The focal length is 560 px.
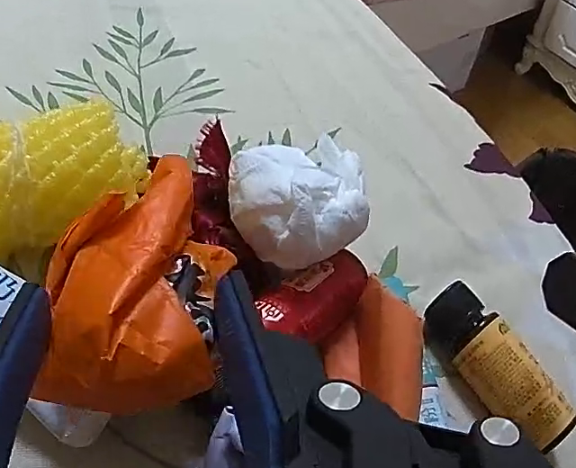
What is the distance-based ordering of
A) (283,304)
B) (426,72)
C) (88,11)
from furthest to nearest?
(426,72) → (88,11) → (283,304)

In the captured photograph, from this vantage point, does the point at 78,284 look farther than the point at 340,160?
No

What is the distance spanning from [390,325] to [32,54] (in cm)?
22.7

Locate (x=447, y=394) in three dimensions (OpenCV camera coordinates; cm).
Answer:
(5.9, 5.7, 18.7)

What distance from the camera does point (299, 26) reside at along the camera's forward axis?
0.343 metres

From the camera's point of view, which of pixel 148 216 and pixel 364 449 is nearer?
pixel 364 449

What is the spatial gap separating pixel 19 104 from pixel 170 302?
168mm

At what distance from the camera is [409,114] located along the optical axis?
11.90 inches

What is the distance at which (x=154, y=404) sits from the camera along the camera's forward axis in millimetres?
116

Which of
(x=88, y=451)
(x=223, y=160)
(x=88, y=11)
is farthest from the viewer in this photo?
(x=88, y=11)

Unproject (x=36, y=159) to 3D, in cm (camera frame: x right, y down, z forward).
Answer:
(-7.5, -2.2, 15.2)

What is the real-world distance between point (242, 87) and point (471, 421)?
0.637 feet

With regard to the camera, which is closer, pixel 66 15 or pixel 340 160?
pixel 340 160

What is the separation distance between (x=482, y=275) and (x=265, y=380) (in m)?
0.167

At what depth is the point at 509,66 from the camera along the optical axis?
1880 millimetres

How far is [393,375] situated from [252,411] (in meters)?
0.078

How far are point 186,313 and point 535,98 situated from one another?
1931 mm

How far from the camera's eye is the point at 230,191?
0.176m

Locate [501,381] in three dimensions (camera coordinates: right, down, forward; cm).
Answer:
(7.5, 5.1, 17.6)

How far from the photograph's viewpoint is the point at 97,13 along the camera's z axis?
302mm

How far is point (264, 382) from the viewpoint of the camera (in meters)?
0.089

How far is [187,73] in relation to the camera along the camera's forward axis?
0.277 meters

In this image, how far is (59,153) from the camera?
0.155 meters
